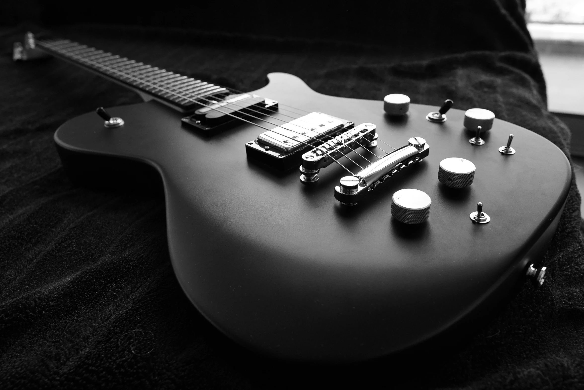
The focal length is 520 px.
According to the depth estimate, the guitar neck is 66.7 cm from the camera.
